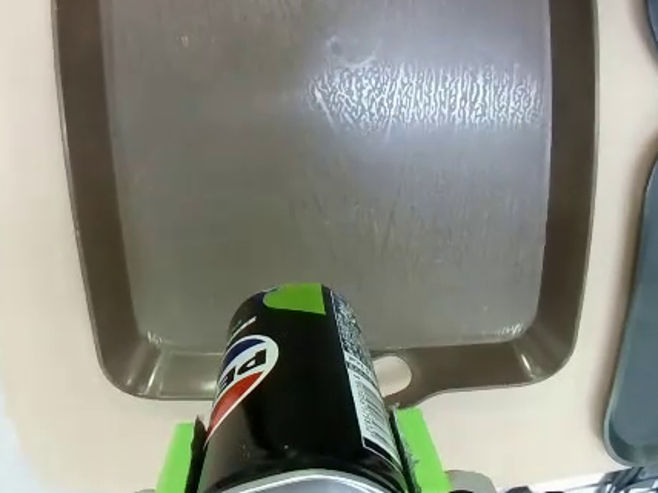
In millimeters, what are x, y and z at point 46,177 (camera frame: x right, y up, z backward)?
(-165, 43, -297)

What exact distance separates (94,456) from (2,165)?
0.713 ft

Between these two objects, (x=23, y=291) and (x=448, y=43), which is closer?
(x=448, y=43)

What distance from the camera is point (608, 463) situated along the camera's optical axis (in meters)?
0.38

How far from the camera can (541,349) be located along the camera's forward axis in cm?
33.0

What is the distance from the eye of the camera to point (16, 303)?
32.1 cm

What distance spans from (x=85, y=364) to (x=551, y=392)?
1.038ft

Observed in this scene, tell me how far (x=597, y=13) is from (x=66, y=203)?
0.32m

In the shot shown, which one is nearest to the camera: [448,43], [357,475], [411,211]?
[357,475]

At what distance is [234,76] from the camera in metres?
0.28

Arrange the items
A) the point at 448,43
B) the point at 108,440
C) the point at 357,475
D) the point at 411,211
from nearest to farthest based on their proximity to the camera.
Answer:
the point at 357,475
the point at 448,43
the point at 411,211
the point at 108,440

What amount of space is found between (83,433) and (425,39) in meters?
0.34

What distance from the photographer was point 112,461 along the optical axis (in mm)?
361

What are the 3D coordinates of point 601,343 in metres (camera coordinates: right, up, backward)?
(0.188, -0.063, -0.348)

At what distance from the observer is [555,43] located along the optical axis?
28.6 centimetres

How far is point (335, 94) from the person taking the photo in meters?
0.29

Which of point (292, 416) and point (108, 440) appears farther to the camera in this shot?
point (108, 440)

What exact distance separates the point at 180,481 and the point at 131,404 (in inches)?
10.21

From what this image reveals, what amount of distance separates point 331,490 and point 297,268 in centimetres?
22.1

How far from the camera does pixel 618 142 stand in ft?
1.01

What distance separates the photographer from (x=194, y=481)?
11.8cm

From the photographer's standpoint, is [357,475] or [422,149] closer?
[357,475]

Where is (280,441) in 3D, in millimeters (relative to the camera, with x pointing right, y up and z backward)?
(-10, -41, -111)
